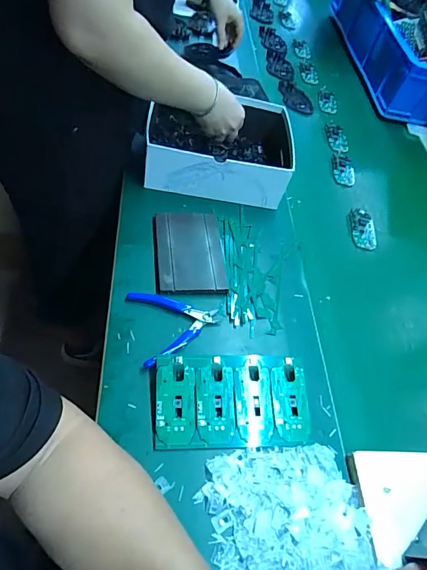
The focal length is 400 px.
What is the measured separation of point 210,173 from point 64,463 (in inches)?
18.05

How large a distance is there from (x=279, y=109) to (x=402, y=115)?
1.535 feet

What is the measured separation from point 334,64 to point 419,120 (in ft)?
1.189

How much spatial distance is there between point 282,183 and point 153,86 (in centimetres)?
25.9

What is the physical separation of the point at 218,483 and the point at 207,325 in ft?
0.639

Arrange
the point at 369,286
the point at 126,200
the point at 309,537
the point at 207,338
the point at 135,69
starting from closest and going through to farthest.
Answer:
the point at 309,537 → the point at 135,69 → the point at 207,338 → the point at 126,200 → the point at 369,286

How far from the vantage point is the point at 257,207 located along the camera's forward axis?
70.5cm

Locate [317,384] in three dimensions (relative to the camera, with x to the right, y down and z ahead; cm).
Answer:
(13.6, 13.0, 53.4)

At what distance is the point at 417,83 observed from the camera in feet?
3.205

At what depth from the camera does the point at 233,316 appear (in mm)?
570

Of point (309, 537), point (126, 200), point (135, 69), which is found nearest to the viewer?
point (309, 537)

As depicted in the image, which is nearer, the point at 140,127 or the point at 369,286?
the point at 140,127

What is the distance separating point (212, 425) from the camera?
0.470 m

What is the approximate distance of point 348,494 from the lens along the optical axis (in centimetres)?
46.0

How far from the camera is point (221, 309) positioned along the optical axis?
56.8 centimetres

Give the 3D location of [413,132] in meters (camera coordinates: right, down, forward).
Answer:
(0.506, -0.386, 1.032)

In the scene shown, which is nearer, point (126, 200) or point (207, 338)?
point (207, 338)

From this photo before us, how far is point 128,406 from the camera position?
47.2 cm

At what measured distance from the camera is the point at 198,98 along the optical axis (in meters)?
0.572

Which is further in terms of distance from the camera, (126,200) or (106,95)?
(126,200)

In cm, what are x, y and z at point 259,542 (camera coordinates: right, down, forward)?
(4.6, 26.1, 41.2)

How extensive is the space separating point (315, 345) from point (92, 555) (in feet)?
1.195

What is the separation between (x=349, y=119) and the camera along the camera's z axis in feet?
3.903
